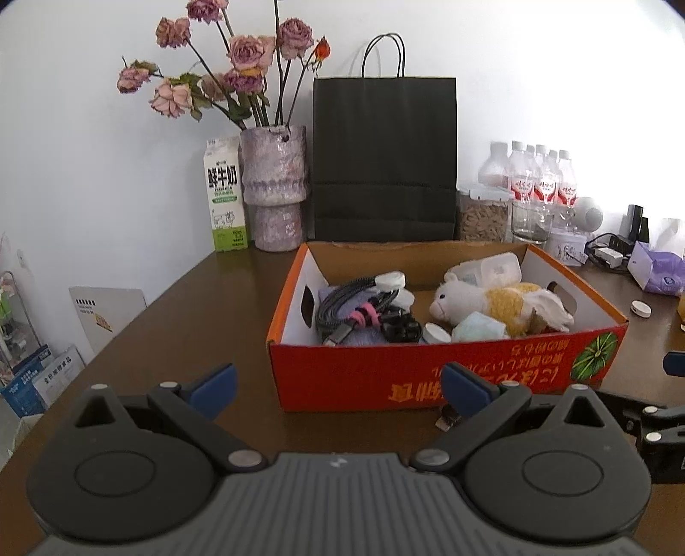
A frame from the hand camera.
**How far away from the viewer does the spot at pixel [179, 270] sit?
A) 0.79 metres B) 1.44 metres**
A

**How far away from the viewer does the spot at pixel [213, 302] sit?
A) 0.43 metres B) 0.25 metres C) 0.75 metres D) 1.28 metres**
A

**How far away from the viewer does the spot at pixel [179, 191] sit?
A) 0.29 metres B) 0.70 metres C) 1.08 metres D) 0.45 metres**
B

